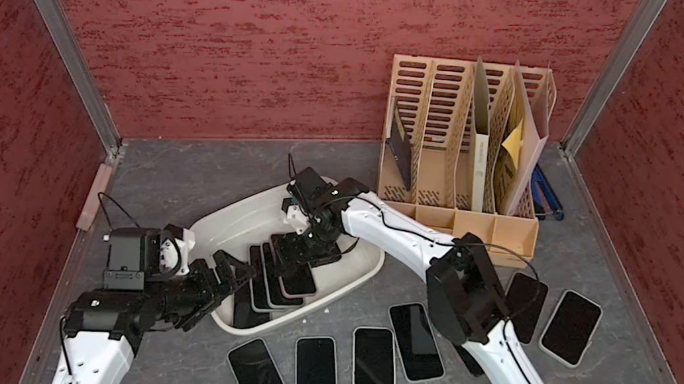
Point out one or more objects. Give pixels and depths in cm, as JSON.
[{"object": "dark blue booklet", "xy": [399, 142], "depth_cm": 113.5}]
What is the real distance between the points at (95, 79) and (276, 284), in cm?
64.9
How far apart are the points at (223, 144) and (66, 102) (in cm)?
36.3
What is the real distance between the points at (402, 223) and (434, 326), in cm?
14.8
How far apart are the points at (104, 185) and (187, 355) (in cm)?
47.6
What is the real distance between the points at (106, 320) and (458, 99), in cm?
84.8
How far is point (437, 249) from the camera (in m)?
0.644
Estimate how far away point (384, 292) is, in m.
0.975
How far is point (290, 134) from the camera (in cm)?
126.5
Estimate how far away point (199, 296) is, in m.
0.682
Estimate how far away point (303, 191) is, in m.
0.830
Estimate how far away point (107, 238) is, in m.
0.598
